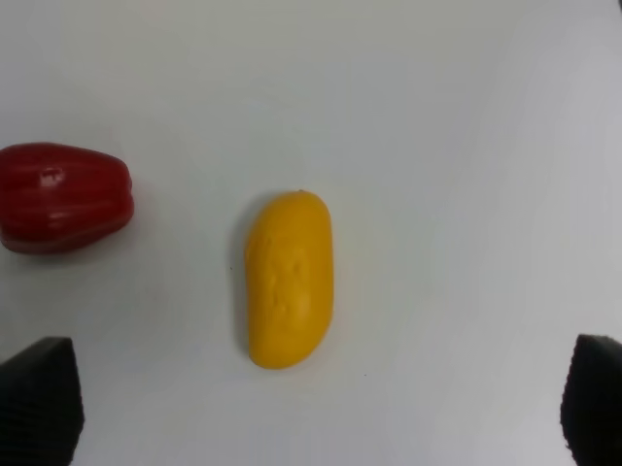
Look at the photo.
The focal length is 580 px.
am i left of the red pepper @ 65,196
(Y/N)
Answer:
N
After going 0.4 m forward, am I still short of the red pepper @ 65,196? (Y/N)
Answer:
N
